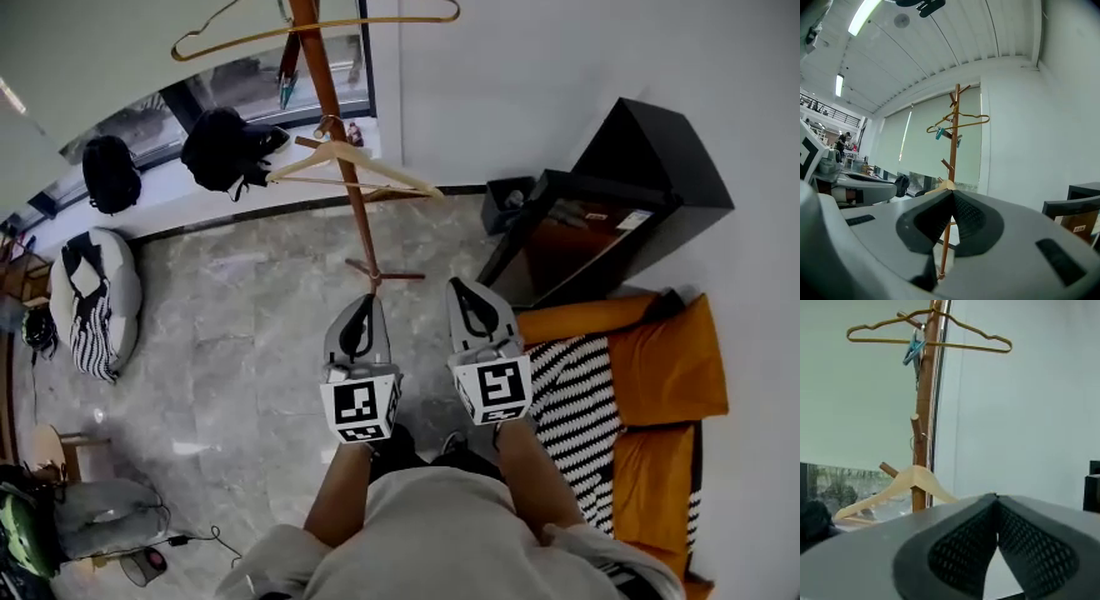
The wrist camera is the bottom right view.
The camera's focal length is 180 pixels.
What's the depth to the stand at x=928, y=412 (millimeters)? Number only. 438
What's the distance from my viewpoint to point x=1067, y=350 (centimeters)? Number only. 111.1
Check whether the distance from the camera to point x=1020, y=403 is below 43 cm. No
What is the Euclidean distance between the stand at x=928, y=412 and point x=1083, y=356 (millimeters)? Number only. 1389
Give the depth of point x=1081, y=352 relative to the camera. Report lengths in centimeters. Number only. 105.3
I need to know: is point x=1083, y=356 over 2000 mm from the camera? No
